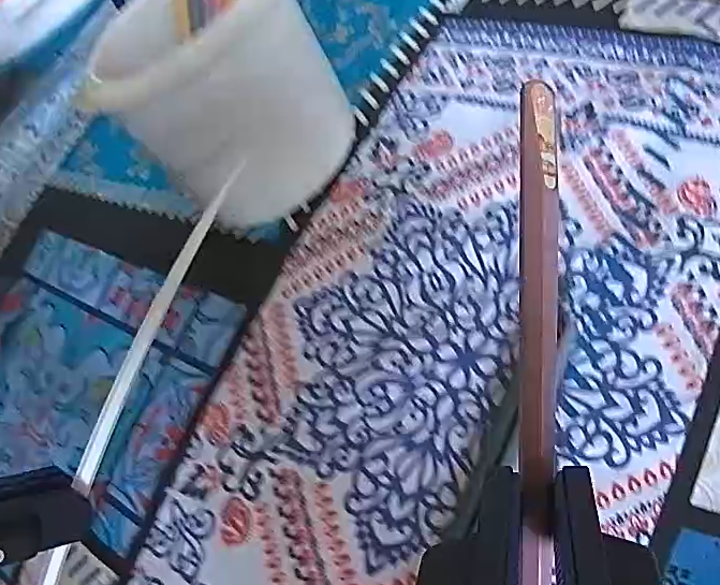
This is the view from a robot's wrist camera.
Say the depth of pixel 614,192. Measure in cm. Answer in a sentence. Its depth is about 22.7 centimeters.
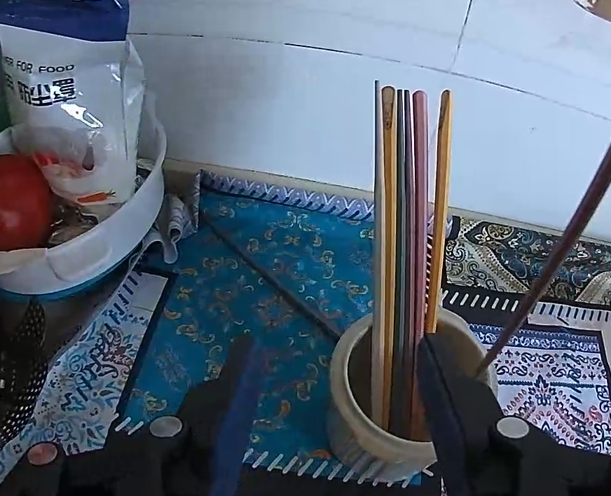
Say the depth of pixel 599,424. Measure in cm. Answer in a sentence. Its depth is about 28.2 centimeters.
